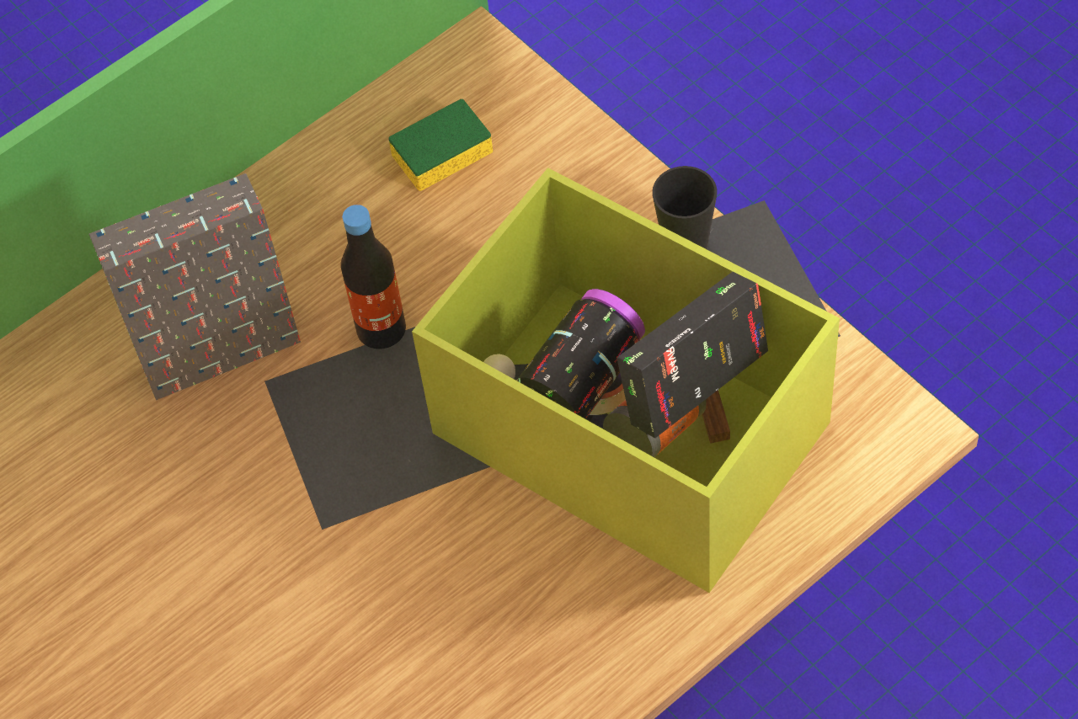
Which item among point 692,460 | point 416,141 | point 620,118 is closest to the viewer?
point 692,460

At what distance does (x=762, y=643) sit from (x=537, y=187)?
0.896 meters

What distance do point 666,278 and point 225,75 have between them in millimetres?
595

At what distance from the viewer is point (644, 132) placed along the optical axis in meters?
3.615

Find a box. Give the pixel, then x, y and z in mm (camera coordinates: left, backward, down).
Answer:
[198, 285], at (383, -2531, -83)

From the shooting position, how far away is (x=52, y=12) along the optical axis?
383.1cm

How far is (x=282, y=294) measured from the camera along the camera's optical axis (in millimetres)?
2610

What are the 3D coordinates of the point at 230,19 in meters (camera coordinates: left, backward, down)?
(0.361, -2.638, -0.398)

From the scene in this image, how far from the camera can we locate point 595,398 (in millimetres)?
2451

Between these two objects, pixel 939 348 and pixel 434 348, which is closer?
pixel 434 348

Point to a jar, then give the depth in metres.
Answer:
(584, 352), 2.439 metres

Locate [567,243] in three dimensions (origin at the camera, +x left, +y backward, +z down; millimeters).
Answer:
(-33, -2631, -135)

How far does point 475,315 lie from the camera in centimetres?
254.1

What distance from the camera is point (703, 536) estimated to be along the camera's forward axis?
2.387 metres

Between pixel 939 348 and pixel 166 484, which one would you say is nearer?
pixel 166 484

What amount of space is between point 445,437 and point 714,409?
0.313 m

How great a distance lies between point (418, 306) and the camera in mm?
2720

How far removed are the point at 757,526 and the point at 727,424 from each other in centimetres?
12.6

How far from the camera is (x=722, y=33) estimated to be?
3714mm
